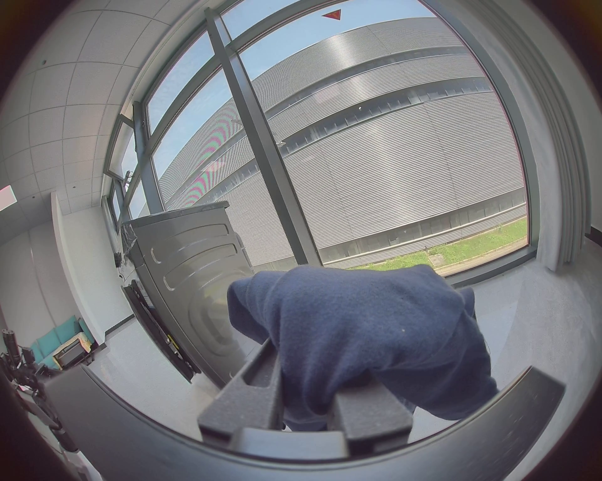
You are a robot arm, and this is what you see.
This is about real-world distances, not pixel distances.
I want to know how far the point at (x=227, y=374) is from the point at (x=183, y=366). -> 5.8 inches.
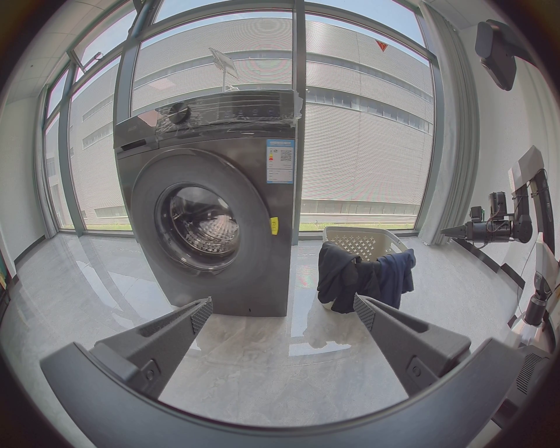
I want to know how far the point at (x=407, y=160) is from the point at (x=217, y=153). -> 64.1 inches.
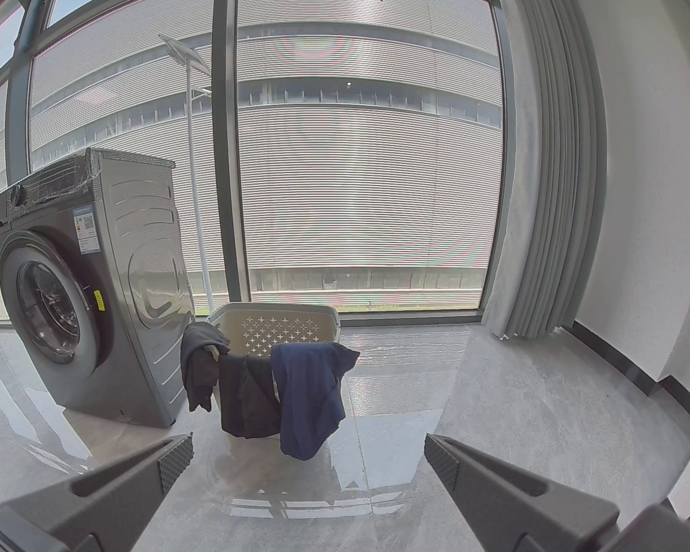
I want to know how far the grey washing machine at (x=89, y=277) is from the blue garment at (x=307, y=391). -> 23.5 inches.
